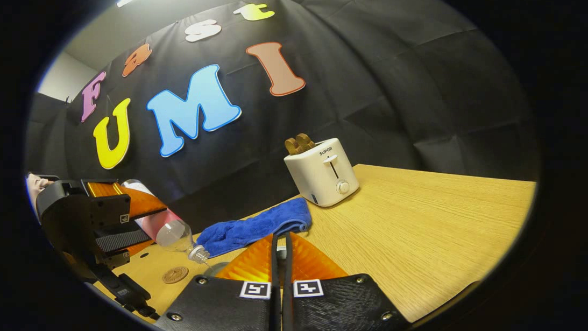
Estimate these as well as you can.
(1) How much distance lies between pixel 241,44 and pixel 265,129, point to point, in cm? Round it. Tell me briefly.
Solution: 53 centimeters
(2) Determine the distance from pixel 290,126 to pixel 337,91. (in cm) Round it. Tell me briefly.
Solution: Approximately 29 centimeters.
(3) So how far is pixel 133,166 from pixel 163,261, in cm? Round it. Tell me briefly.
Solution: roughly 47 centimeters
